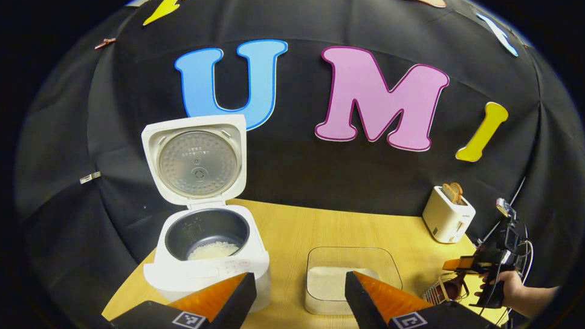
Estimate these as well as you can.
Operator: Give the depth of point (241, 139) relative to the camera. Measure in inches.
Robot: 16.7
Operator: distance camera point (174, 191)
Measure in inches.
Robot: 16.8
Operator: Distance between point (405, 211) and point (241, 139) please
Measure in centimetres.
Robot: 65.4
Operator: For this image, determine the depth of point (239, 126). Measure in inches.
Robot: 16.0
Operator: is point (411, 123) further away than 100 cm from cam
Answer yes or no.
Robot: no
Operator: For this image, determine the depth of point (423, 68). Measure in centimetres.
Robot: 36.3
